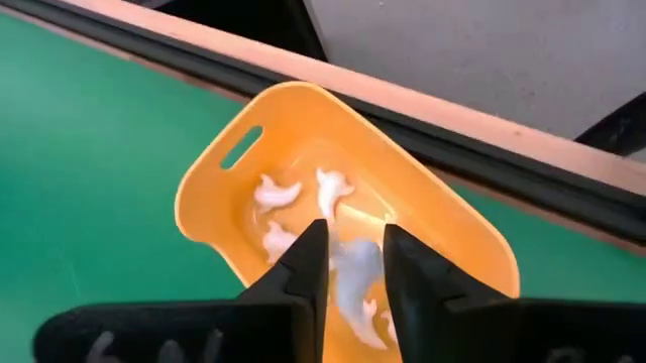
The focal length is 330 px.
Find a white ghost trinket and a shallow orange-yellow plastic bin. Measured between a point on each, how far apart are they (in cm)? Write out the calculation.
White ghost trinket: pixel (335, 188), depth ≈ 20.8 cm
Shallow orange-yellow plastic bin: pixel (317, 135), depth ≈ 21.6 cm
Offset in the image plane ≈ 3.6 cm
Depth offset = 21.6 − 20.8 = 0.8 cm
Straight-line distance = √(offset in the image plane² + depth offset²) = √(3.6² + 0.8²) = 3.7 cm
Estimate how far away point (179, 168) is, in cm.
25.1
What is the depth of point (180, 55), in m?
0.265
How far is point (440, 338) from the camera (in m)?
0.066
